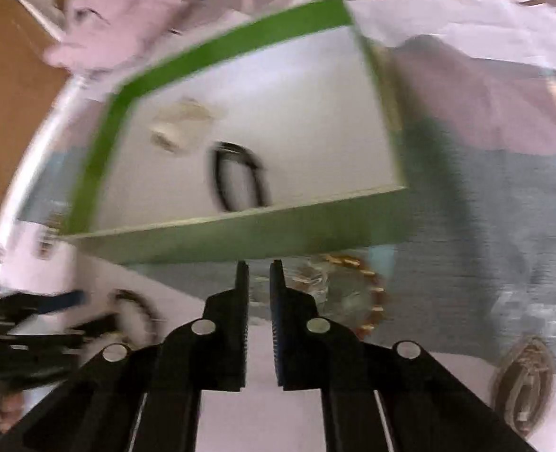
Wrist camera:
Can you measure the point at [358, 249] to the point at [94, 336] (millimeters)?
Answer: The point at [94, 336] lies at a distance from the point at [358, 249] of about 202 mm.
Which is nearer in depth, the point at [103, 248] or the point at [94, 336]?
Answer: Measured from the camera, the closer of the point at [103, 248] and the point at [94, 336] is the point at [94, 336].
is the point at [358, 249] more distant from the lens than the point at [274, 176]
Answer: No
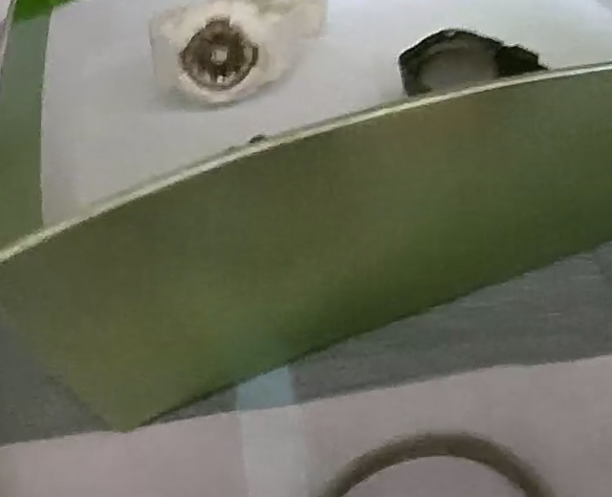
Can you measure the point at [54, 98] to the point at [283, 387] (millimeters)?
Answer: The point at [283, 387] lies at a distance from the point at [54, 98] of about 188 mm.
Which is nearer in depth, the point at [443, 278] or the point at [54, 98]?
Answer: Measured from the camera, the closer of the point at [443, 278] and the point at [54, 98] is the point at [443, 278].
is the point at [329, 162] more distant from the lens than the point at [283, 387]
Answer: No
